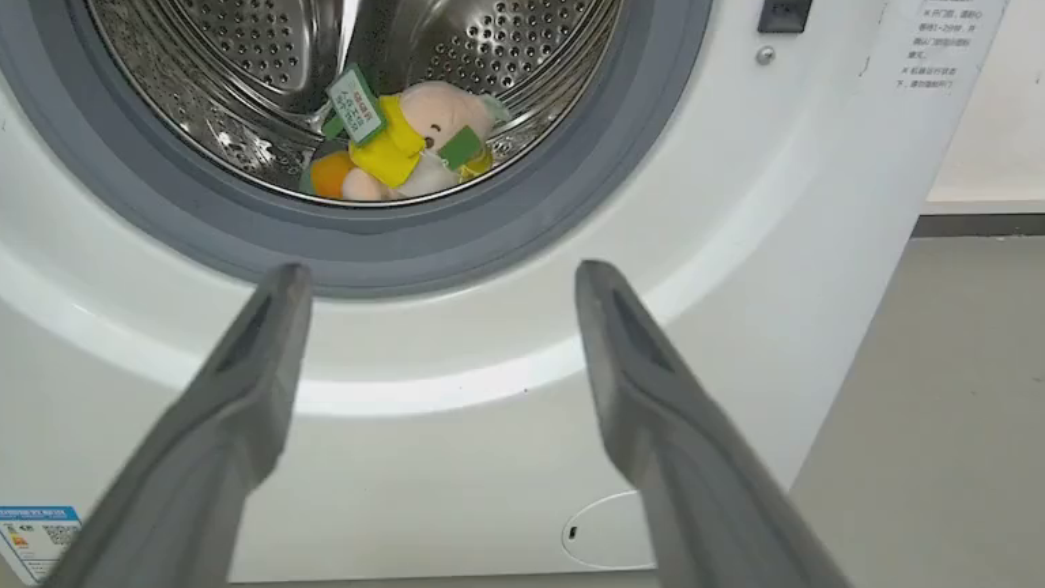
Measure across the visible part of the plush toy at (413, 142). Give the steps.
True size ~ 15.1 cm
Endpoints: (310, 181), (502, 110)
Size in the image = sqrt((502 - 310)**2 + (181 - 110)**2) = 205 px
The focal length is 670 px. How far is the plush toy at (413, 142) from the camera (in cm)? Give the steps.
Depth = focal length * true size / size in the image = 670 * 15.1 / 205 = 49.4 cm
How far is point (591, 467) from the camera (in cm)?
46.1
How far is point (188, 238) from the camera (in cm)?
36.8
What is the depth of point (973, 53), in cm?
30.1
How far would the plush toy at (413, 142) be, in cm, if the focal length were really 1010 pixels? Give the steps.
Depth = focal length * true size / size in the image = 1010 * 15.1 / 205 = 74.4 cm
